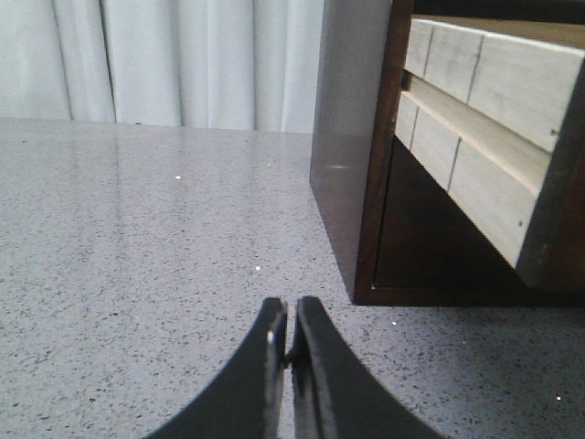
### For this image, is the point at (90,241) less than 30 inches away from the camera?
Yes.

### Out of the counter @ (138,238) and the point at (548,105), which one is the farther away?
counter @ (138,238)

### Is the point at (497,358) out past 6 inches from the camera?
Yes.

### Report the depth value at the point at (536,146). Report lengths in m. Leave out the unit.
0.124

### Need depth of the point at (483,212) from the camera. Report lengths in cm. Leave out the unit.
15.1

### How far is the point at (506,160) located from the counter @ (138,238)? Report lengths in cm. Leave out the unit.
30.5

